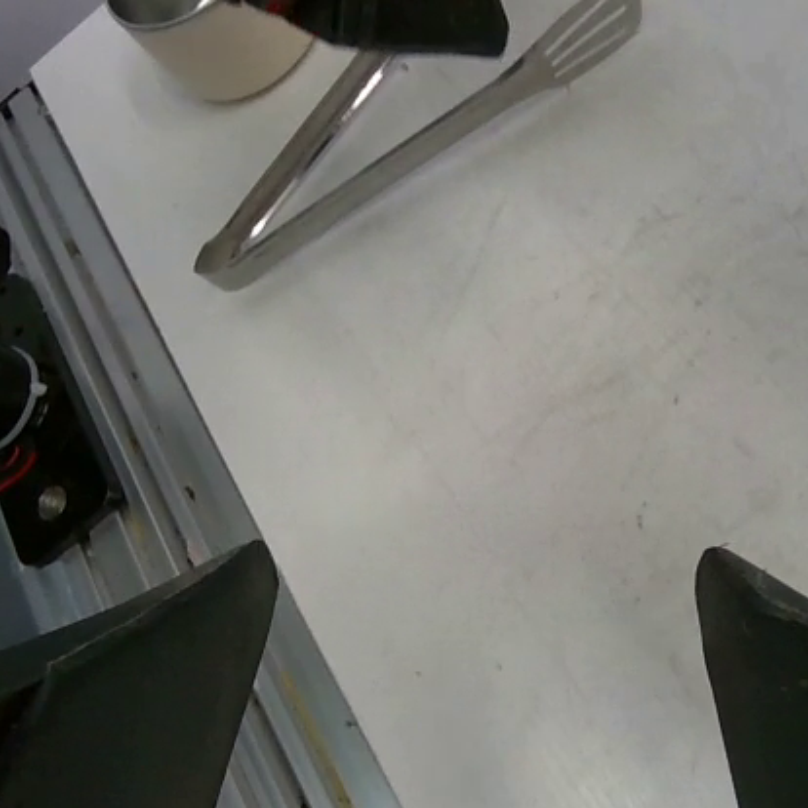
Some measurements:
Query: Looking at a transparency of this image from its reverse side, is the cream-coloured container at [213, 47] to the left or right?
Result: right
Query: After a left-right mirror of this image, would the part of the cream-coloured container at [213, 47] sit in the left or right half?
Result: right
